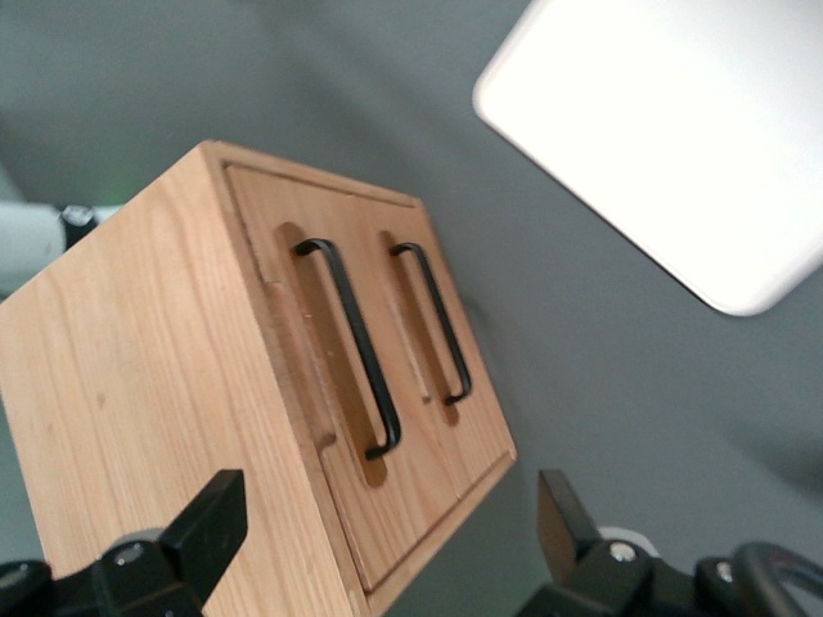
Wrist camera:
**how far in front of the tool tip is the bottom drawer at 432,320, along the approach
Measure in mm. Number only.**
369

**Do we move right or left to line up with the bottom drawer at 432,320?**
right

